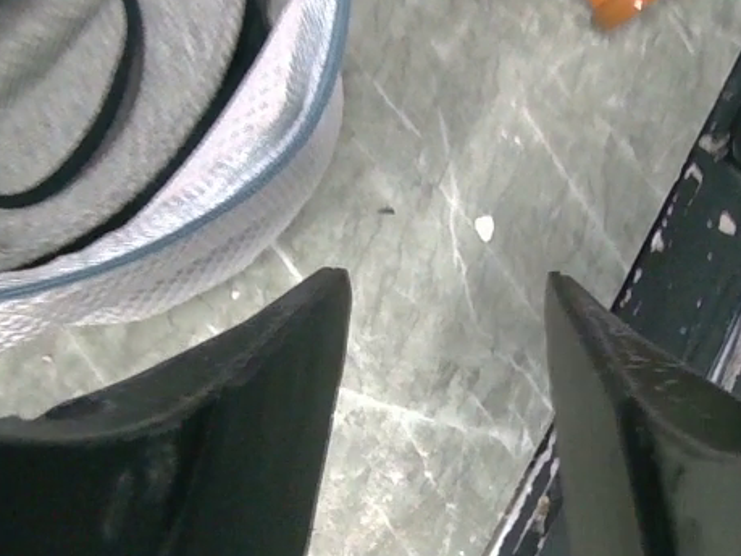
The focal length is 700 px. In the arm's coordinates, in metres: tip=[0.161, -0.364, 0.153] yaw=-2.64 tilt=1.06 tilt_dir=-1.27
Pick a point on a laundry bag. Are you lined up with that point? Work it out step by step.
Laundry bag: pixel (226, 194)
Going straight down, the gripper lands at: (341, 291)
Error right in the picture: about -0.046 m
Error up in the picture: about 0.018 m
Picture right, in the arm's axes = (cos(yaw), sin(yaw)) = (cos(-2.64), sin(-2.64)) = (-0.877, -0.481)
Picture up, in the arm's axes = (-sin(yaw), cos(yaw)) = (0.481, -0.877)
Move = error right * picture right + error up * picture up = -0.046 * (-0.877, -0.481) + 0.018 * (0.481, -0.877) = (0.049, 0.006) m
New position = tip + move = (0.161, -0.364) + (0.049, 0.006) = (0.210, -0.358) m
Length of the move = sqrt(0.049^2 + 0.006^2) = 0.049 m
Lined up (within 0.02 m)? 0.049 >= 0.02, so no
